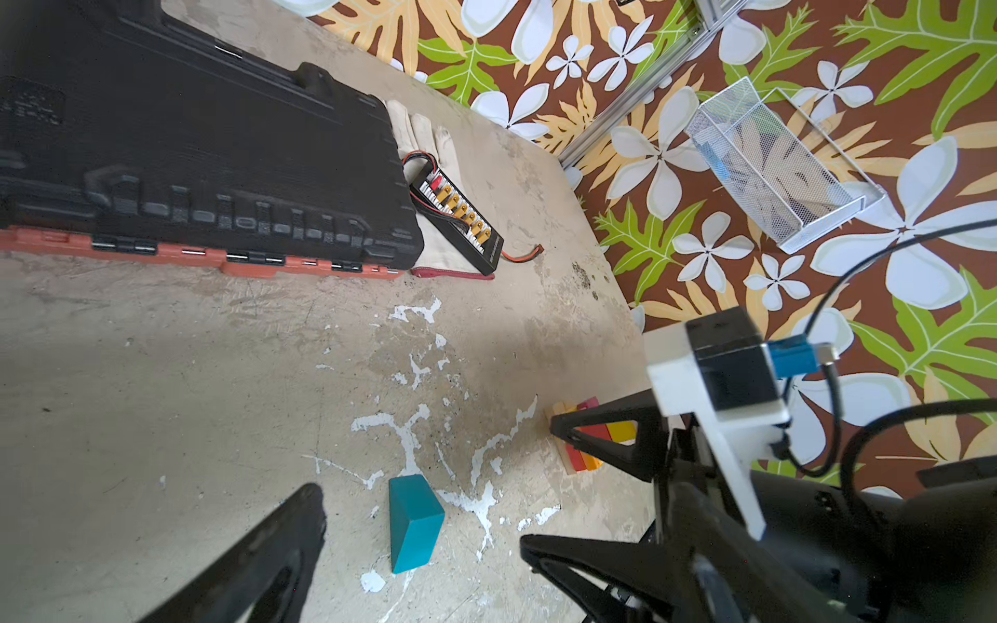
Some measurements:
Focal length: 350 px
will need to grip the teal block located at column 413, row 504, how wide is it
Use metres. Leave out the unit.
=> 0.037
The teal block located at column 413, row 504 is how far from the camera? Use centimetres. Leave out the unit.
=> 25.4
